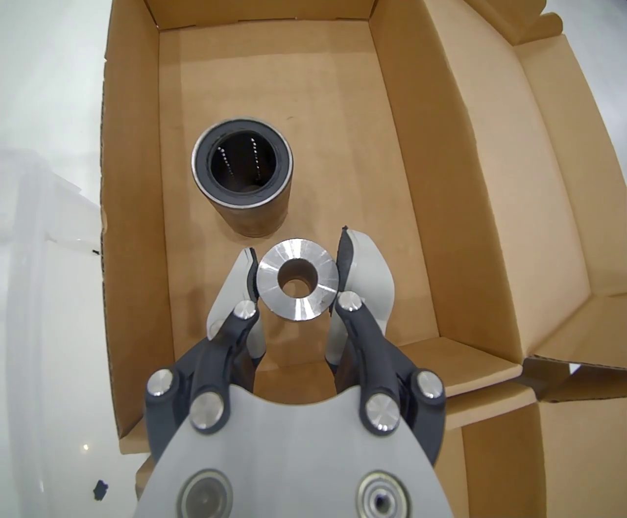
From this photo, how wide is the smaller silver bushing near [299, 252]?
0.038 m

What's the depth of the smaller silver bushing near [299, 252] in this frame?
0.114 m

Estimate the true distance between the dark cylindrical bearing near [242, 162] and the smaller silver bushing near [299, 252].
0.070 m

